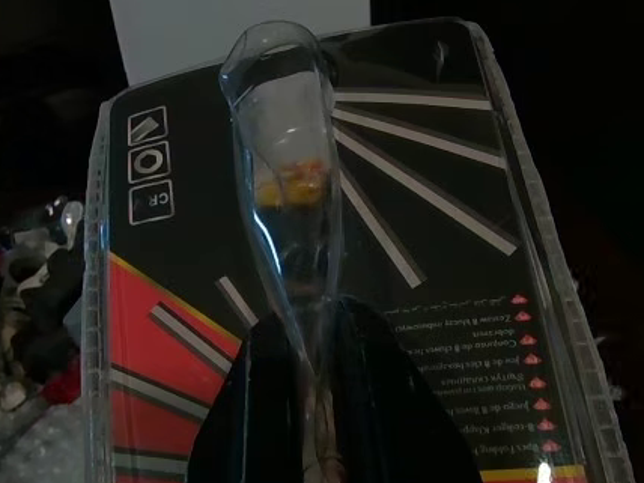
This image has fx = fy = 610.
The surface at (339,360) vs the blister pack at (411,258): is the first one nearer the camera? yep
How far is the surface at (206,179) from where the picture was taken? 13.8 centimetres
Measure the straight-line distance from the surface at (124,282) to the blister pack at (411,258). 6.1 centimetres
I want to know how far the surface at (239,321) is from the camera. 12.0 centimetres
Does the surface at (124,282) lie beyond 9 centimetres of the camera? yep
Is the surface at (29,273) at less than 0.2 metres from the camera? nope
